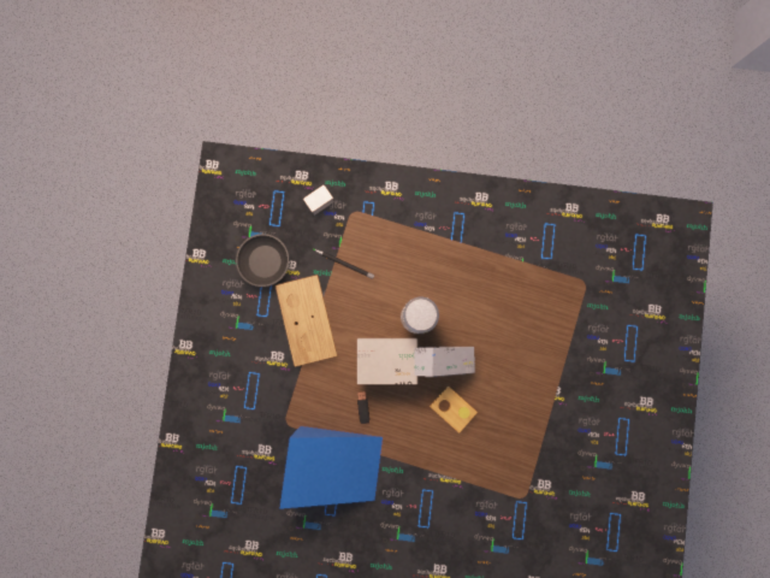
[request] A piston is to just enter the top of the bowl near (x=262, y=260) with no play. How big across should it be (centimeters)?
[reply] 8.3 centimeters
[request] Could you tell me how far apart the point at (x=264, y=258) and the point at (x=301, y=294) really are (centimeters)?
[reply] 8.9 centimeters
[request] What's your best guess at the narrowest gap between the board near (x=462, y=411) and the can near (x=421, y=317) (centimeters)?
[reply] 9.9 centimeters
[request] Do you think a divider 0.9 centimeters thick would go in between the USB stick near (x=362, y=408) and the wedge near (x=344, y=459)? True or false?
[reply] True
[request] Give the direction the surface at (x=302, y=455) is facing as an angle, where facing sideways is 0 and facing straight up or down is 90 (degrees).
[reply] 51 deg
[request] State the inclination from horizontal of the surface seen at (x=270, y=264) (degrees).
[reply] 0 deg
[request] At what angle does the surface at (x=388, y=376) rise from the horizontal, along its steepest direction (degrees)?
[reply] 0 deg
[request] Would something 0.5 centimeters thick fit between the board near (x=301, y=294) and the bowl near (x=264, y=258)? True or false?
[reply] True
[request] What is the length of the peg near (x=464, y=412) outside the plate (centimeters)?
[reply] 0.6 centimeters
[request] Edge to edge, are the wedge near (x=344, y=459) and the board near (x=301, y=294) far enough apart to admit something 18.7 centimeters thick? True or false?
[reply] False
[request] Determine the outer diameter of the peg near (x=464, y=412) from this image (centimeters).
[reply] 1.8 centimeters
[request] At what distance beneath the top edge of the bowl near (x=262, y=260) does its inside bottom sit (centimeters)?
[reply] 2.0 centimeters
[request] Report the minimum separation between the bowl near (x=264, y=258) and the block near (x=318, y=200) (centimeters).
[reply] 7.1 centimeters
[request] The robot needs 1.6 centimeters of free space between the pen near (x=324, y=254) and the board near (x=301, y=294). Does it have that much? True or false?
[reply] True
